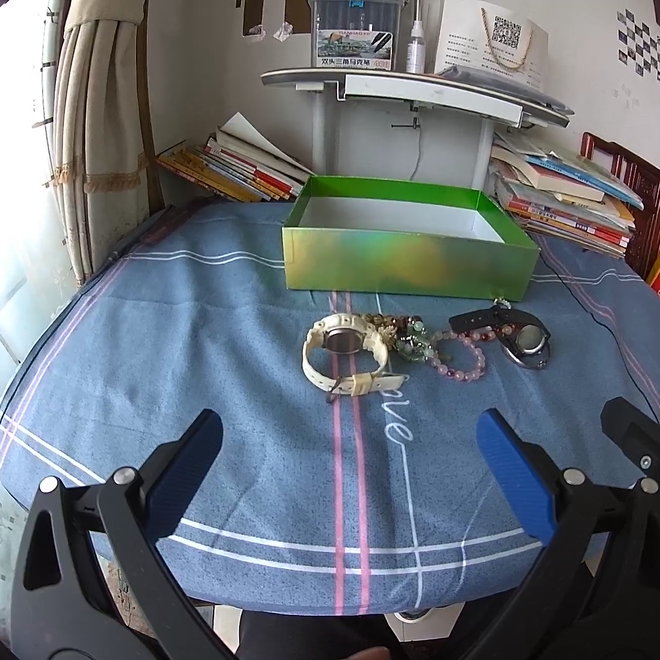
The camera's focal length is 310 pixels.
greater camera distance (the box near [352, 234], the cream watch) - The box.
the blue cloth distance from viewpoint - 7 in.
